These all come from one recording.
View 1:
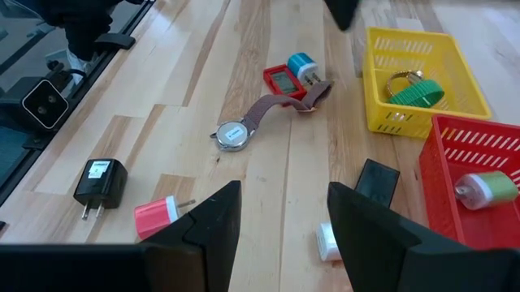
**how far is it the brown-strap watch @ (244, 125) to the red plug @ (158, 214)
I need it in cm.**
approx. 13.5 centimeters

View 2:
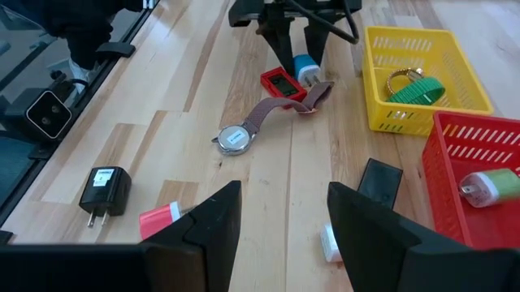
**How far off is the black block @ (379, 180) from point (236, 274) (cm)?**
approx. 16.2 centimeters

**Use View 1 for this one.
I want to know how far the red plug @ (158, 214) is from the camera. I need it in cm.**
approx. 22.2 centimeters

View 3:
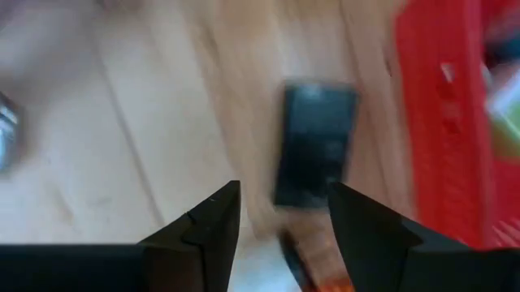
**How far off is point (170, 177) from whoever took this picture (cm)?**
approx. 13.8 centimeters

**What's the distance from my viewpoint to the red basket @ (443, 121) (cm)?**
approx. 10.5 centimeters

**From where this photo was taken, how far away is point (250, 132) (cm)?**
approx. 13.7 centimeters

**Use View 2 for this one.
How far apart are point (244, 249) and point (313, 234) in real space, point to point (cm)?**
approx. 6.5 centimeters

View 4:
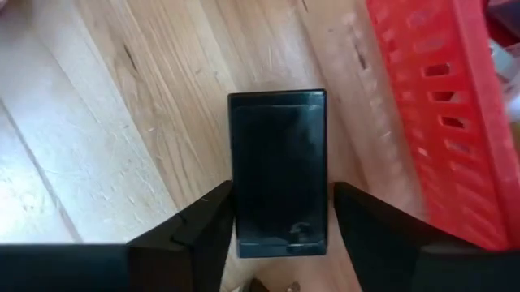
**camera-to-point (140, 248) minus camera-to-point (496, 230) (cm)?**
approx. -2.2 centimeters

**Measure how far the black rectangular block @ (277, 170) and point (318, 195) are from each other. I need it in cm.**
approx. 1.7 centimeters

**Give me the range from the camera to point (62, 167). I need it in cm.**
approx. 10.9 centimeters

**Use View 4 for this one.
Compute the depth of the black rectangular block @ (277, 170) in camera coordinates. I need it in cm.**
approx. 9.4 centimeters

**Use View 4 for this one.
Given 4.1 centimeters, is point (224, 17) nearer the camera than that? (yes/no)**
no

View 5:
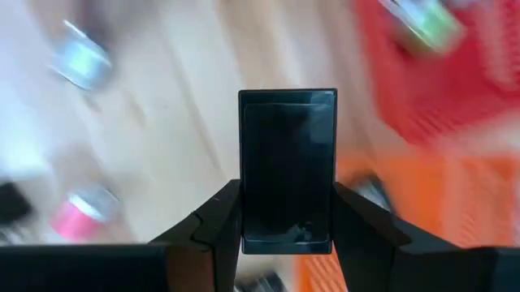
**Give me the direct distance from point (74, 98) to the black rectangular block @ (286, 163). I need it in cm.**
approx. 20.2 centimeters

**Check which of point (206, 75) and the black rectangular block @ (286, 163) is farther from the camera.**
point (206, 75)

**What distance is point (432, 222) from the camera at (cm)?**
approx. 23.5 centimeters

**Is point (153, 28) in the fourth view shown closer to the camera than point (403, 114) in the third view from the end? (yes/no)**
yes

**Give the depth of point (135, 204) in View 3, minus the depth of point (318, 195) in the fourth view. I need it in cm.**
4.4 centimeters

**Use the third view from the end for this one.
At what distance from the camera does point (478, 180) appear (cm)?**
approx. 9.2 centimeters

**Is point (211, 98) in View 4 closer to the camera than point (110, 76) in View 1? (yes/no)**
yes

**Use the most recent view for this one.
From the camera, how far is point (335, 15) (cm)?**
approx. 20.6 centimeters

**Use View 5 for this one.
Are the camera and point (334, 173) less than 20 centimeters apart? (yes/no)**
yes

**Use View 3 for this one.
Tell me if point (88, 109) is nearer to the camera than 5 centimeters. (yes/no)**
no

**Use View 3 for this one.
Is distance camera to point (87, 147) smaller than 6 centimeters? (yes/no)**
no

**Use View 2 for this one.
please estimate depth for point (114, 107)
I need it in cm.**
approx. 34.6 centimeters

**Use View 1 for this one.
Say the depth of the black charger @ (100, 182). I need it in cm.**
approx. 23.7 centimeters

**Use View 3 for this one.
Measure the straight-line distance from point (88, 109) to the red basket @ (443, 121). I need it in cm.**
approx. 16.0 centimeters

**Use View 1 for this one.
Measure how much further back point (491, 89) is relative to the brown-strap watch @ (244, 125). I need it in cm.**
approx. 6.0 centimeters

